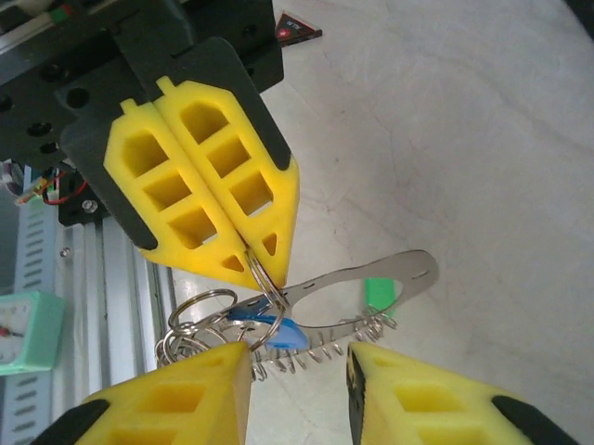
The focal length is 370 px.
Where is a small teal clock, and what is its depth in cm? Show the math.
Pixel: (32, 315)
Edge pixels: (32, 292), (32, 371)
Apparent size = 371 - 292 = 79 px
Real size: about 6.1 cm
Distance = focal length * real size / apparent size = 370 * 6.1 / 79 = 28.6 cm
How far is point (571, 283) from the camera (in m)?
0.272
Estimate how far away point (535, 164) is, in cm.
31.9
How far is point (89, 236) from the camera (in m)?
0.351
